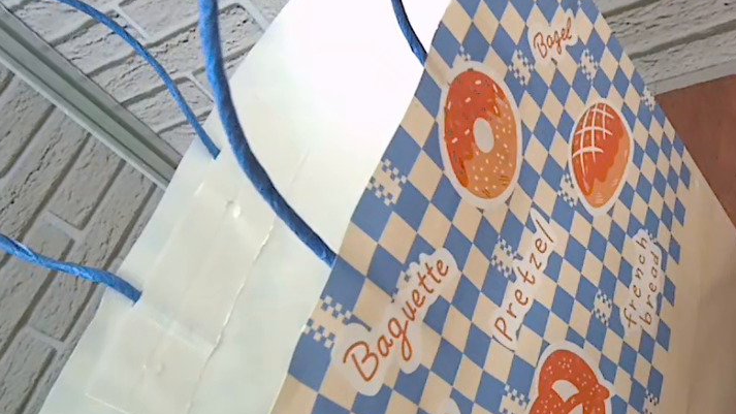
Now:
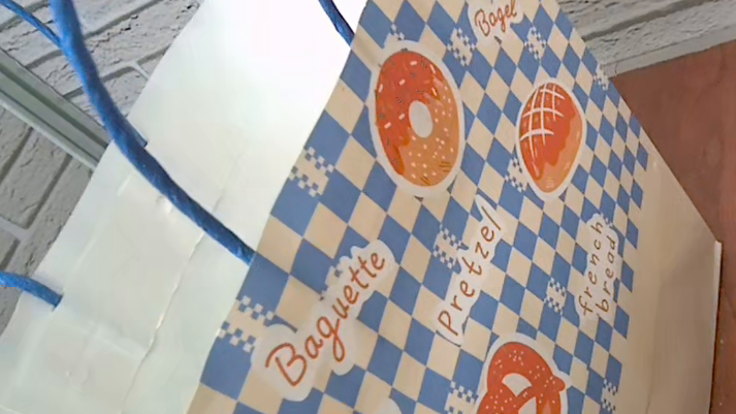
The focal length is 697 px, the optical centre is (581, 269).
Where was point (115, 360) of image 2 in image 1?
[185, 355]
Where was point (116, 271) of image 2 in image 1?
[189, 270]
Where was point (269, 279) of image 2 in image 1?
[349, 281]
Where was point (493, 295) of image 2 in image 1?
[545, 304]
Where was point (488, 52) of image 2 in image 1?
[545, 72]
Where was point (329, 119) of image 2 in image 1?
[404, 133]
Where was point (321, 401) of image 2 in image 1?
[390, 396]
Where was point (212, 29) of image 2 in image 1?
[281, 45]
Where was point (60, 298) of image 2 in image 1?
[140, 294]
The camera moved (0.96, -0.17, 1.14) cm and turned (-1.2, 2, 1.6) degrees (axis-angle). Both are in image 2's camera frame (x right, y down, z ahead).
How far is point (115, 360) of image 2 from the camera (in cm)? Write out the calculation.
Match in image 1: (185, 355)
Lens distortion: small
With the camera's turn undone = (185, 355) rotated by (1.2, -2, -1.6) degrees = (156, 353)
Parallax in x = 156 - 115 = 41 px
Pixels from centre = 156 - 581 = -425 px
Depth = (focal length * move right - pixels from centre * move ahead) / parallax = (697 * 0.96 - (-425) * 1.14) / 41 = (669.12 - (-484.5)) / 41 = 1153.62 / 41 = 28.1 cm
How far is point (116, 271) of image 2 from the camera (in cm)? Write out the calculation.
Match in image 1: (189, 270)
Lens distortion: small
With the camera's turn undone = (189, 270) rotated by (1.2, -2, -1.6) degrees = (156, 267)
Parallax in x = 156 - 116 = 40 px
Pixels from centre = 156 - 581 = -425 px
Depth = (focal length * move right - pixels from centre * move ahead) / parallax = (697 * 0.96 - (-425) * 1.14) / 40 = (669.12 - (-484.5)) / 40 = 1153.62 / 40 = 28.8 cm
